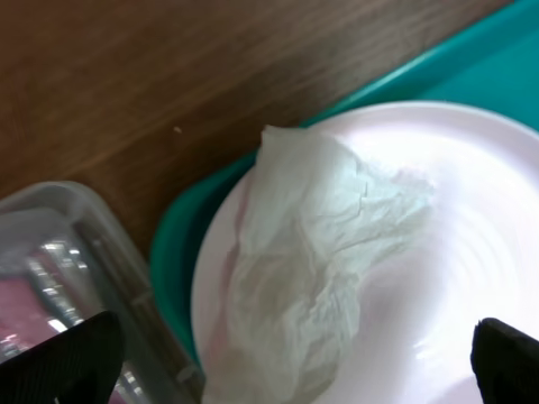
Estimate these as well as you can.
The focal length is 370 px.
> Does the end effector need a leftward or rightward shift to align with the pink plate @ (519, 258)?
Right.
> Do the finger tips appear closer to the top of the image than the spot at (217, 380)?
Yes.
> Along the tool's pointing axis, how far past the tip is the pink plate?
About 69 millimeters.
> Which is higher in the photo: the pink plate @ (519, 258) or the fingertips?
The pink plate @ (519, 258).
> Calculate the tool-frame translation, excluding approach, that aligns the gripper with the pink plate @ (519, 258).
Right by 103 millimeters and down by 25 millimeters.
